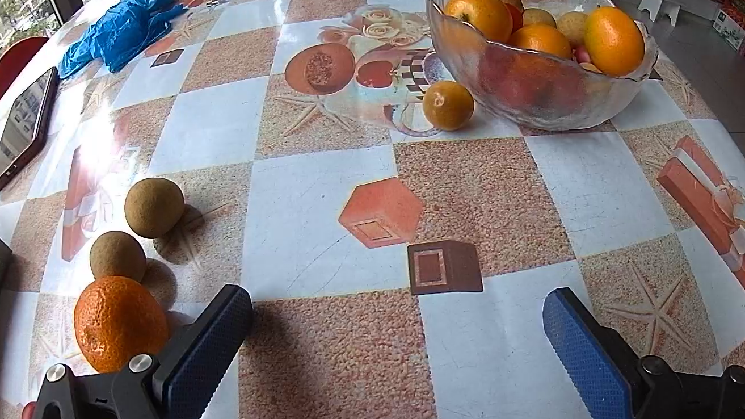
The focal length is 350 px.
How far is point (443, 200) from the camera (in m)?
0.138
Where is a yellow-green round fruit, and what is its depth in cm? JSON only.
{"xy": [154, 204], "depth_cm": 11.3}
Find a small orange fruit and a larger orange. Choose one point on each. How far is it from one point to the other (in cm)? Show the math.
Small orange fruit: pixel (447, 101), depth: about 14.7 cm
Larger orange: pixel (119, 322), depth: about 7.6 cm
Difference in the image plane: about 13.2 cm
Depth difference = 14.7 - 7.6 = 7.1 cm
Distance = sqrt(difference in the image plane^2 + depth difference^2) = sqrt(13.2^2 + 7.1^2) = 15.0 cm
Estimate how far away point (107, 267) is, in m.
0.096
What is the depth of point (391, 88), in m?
0.180
